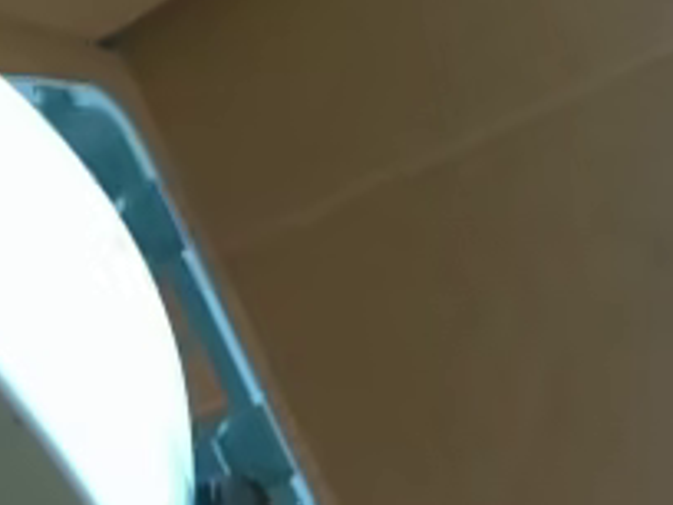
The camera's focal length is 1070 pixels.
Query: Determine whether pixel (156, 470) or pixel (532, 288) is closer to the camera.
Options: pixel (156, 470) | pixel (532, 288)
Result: pixel (156, 470)
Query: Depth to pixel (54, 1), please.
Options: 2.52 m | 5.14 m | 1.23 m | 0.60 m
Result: 0.60 m
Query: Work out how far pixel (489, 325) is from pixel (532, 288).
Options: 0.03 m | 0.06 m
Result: 0.03 m
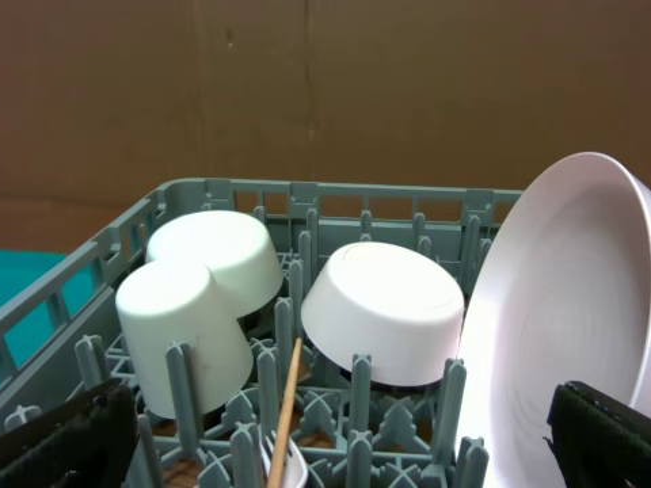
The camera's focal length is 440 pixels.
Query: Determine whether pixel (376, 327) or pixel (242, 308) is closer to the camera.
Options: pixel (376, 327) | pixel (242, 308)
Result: pixel (376, 327)
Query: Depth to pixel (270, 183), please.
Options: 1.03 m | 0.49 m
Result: 0.49 m
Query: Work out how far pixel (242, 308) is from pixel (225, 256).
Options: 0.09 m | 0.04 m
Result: 0.04 m
